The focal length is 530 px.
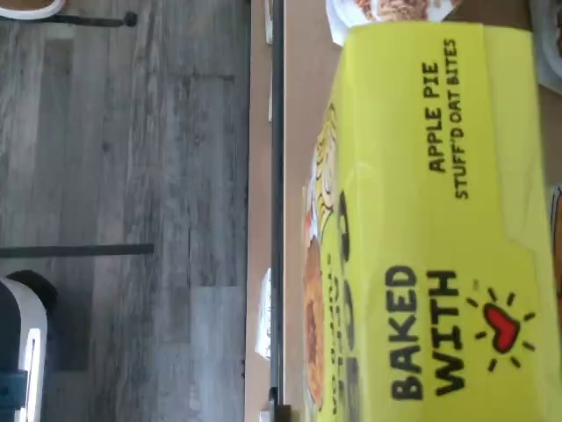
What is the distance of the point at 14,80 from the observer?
1.019 metres

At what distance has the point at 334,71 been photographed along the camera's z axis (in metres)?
0.298

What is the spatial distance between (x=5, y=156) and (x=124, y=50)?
0.303m

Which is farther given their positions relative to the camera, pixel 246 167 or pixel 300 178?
pixel 246 167

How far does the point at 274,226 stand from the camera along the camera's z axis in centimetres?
30.8

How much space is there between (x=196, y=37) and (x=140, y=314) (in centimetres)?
55.8

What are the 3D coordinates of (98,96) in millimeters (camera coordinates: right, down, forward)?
(-366, -239, 1028)

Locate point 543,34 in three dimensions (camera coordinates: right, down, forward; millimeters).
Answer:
(145, -106, 304)

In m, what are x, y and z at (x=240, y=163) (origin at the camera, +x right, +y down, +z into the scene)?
(-0.094, -0.110, 1.029)

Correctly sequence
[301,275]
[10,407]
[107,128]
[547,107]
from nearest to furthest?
[301,275]
[547,107]
[10,407]
[107,128]

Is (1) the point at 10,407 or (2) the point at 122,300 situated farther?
(2) the point at 122,300

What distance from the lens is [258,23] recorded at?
3.346 ft

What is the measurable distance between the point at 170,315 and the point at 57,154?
0.369 meters

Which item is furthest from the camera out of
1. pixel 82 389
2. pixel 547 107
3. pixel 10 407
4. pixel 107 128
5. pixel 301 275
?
pixel 107 128

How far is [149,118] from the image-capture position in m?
1.029

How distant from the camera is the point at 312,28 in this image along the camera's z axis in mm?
302

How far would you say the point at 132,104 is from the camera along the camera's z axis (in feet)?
3.384

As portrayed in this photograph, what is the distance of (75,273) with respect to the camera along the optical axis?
951 millimetres

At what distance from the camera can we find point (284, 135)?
28.7 centimetres

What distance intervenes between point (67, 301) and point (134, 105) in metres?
0.389

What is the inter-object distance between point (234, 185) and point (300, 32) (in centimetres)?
72.7

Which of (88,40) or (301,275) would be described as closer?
(301,275)

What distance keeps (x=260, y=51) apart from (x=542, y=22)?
29.98 inches
